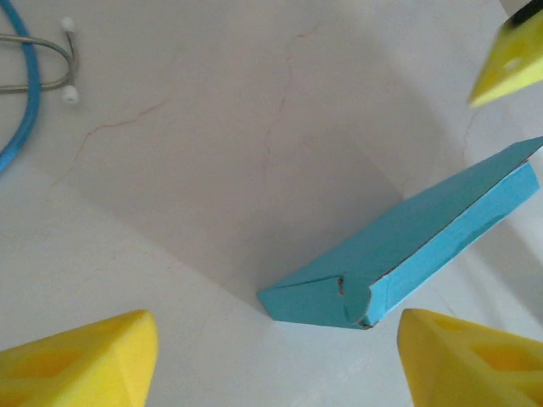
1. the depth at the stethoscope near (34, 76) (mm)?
about 260 mm
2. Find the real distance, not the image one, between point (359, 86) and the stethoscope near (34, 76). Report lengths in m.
about 0.327 m
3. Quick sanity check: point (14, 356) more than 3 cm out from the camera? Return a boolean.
true
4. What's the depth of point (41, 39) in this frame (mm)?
about 269 mm
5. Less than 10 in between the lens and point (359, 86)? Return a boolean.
false
